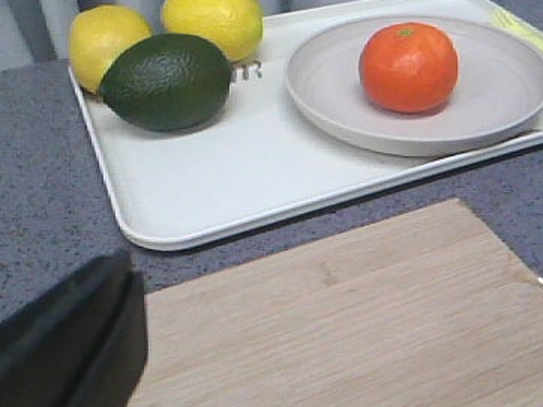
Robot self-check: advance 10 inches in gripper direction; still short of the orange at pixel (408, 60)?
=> Yes.
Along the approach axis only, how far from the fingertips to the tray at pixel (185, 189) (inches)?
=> Roughly 12.5 inches.
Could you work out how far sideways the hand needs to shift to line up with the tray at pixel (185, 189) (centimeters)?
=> Left 10.3 centimeters.
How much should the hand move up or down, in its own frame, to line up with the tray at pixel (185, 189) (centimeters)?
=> Down 12.3 centimeters.
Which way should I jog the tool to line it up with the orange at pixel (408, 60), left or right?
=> Right.
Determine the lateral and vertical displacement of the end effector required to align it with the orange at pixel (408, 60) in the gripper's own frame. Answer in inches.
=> Right 1.5 inches, down 2.4 inches.
